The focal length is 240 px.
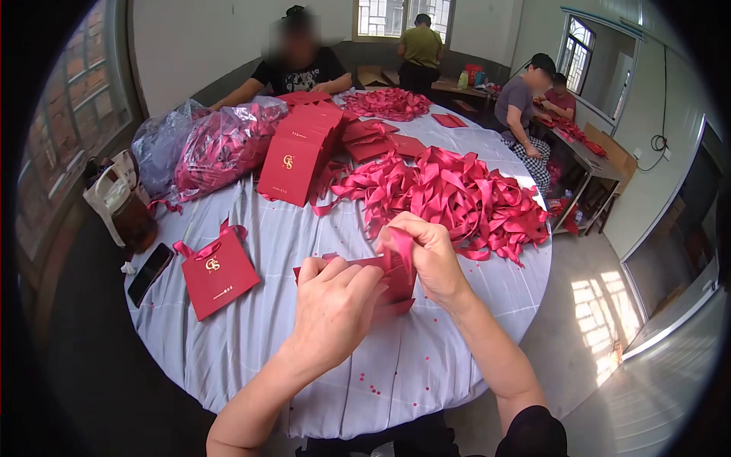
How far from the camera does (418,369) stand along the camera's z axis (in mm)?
291

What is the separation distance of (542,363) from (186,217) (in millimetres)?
1731

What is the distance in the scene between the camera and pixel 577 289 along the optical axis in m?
1.272

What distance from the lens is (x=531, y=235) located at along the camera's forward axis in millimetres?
414

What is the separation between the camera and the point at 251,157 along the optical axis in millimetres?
523

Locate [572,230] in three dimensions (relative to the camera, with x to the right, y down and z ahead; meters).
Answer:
(1.597, -0.014, 1.406)

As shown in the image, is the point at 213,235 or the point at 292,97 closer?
the point at 213,235

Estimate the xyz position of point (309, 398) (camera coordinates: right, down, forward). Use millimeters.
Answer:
(-92, 229, 254)

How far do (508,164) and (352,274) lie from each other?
2.385 feet

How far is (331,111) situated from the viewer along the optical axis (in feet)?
1.822

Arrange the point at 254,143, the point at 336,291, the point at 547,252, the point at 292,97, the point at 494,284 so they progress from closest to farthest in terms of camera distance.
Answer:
the point at 336,291
the point at 494,284
the point at 547,252
the point at 254,143
the point at 292,97

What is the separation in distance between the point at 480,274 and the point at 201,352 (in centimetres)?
50.9

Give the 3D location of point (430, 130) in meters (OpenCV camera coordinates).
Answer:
(0.204, -0.375, 0.794)

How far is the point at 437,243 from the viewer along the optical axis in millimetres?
240

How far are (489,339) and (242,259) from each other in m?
0.409

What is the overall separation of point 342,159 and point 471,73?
306.6cm

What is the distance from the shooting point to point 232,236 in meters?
0.397

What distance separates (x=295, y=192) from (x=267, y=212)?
77 millimetres

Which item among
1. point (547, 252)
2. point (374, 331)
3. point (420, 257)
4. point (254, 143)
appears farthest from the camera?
point (254, 143)

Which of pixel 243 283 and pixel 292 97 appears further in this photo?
pixel 292 97

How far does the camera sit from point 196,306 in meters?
0.300

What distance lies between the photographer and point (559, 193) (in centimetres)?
195.6

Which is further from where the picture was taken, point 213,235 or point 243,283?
point 213,235
